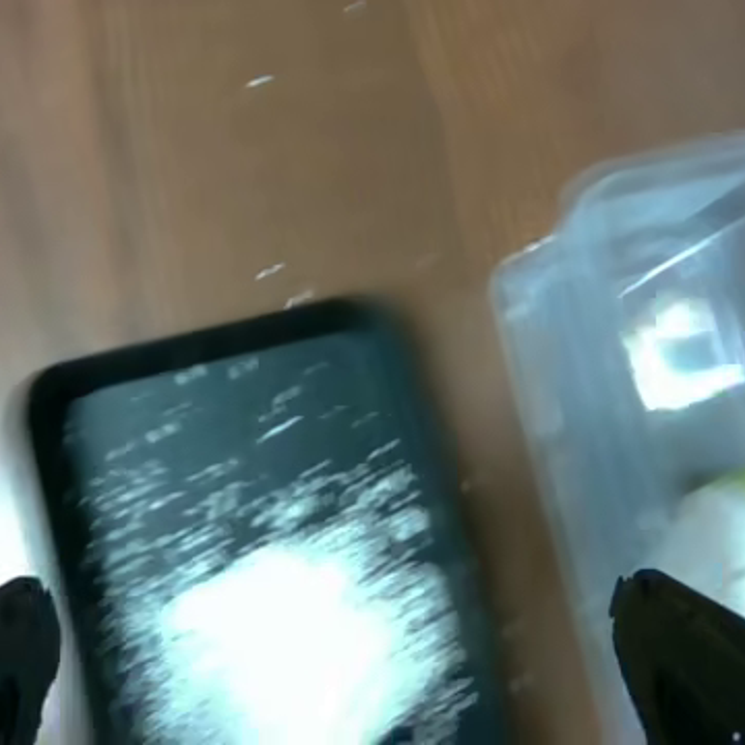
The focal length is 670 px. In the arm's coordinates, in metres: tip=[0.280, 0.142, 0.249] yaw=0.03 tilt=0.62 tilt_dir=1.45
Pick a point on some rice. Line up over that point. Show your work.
Rice: at (307, 619)
Going straight down, the gripper lands at: (271, 515)
Error right in the picture ≈ 0.018 m
Error up in the picture ≈ -0.052 m
Picture right, in the arm's axes = (cos(yaw), sin(yaw)) = (cos(0.03), sin(0.03)) = (1.000, 0.030)
Picture up, in the arm's axes = (-sin(yaw), cos(yaw)) = (-0.030, 1.000)
Move = error right × picture right + error up × picture up = 0.018 × (1.000, 0.030) + (-0.052) × (-0.030, 1.000) = (0.020, -0.051) m
Target = tip + move = (0.280, 0.142) + (0.020, -0.051) = (0.300, 0.091) m
Distance to move = √(0.020² + (-0.051)²) = 0.055 m
Lined up to begin with (within 0.02 m)? 0.055 ≥ 0.02, so no
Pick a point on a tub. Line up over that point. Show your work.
Tub: at (739, 270)
Going straight down, the gripper lands at: (271, 515)
Error right in the picture ≈ 0.249 m
Error up in the picture ≈ 0.133 m
Picture right, in the arm's axes = (cos(yaw), sin(yaw)) = (cos(0.03), sin(0.03)) = (1.000, 0.030)
Picture up, in the arm's axes = (-sin(yaw), cos(yaw)) = (-0.030, 1.000)
Move = error right × picture right + error up × picture up = 0.249 × (1.000, 0.030) + 0.133 × (-0.030, 1.000) = (0.245, 0.140) m
Target = tip + move = (0.280, 0.142) + (0.245, 0.140) = (0.525, 0.282) m
Distance to move = √(0.245² + 0.140²) = 0.282 m
Lined up to begin with (within 0.02 m)? 0.282 ≥ 0.02, so no
